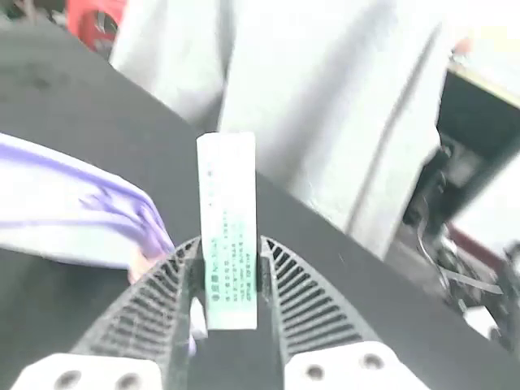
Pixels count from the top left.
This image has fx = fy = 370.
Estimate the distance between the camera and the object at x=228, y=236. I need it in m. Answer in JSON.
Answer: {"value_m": 0.125}
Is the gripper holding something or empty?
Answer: Holding something
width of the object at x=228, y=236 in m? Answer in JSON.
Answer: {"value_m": 0.019}
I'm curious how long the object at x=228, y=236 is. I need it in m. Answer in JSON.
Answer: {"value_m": 0.068}
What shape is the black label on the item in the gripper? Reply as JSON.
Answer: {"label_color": "pale green and white, not black", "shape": "rectangular"}
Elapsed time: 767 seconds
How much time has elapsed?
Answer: 767 seconds have elapsed.
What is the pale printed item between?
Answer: The two ribbed gripper fingers
